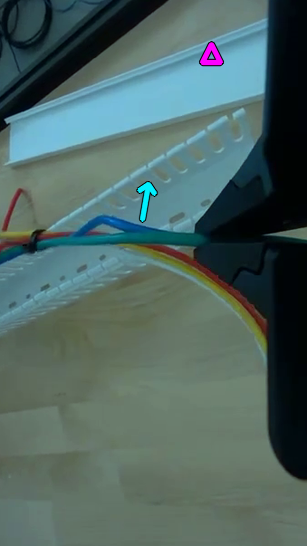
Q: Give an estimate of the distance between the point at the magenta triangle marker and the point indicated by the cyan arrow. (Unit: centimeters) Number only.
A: 11
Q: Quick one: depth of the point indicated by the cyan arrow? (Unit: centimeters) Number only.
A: 25
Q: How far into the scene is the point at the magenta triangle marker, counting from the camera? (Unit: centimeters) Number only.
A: 22
